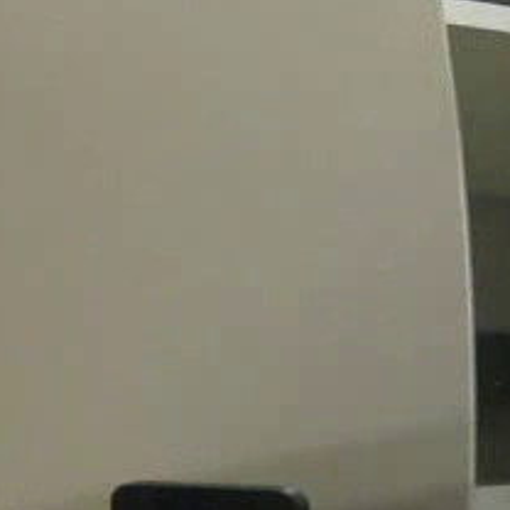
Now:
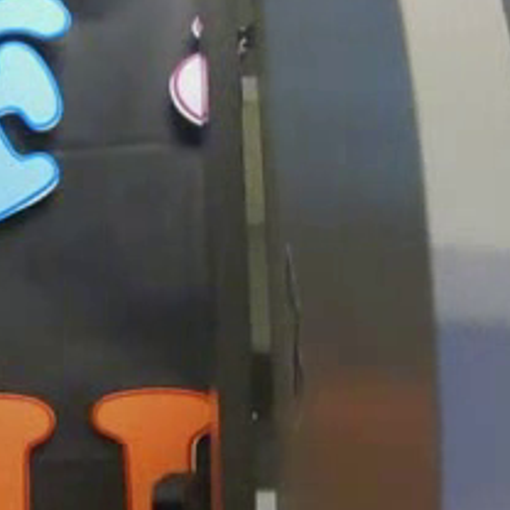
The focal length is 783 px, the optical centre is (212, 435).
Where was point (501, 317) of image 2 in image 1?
moved
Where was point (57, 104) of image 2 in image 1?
out of view
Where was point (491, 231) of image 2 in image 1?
moved
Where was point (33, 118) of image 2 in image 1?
out of view
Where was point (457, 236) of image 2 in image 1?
moved
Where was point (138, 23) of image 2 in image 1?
out of view
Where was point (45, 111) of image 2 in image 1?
out of view
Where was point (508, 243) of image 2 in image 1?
moved
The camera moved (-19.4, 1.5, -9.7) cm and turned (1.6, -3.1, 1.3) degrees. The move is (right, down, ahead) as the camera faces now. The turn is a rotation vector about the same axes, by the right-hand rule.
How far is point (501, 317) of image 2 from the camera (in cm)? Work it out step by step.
In image 1: it moved, so can't triangulate
Depth by eye ≈ 10.8 cm
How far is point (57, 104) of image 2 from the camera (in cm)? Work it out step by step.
In image 1: out of view, so can't triangulate
Depth by eye ≈ 79.9 cm
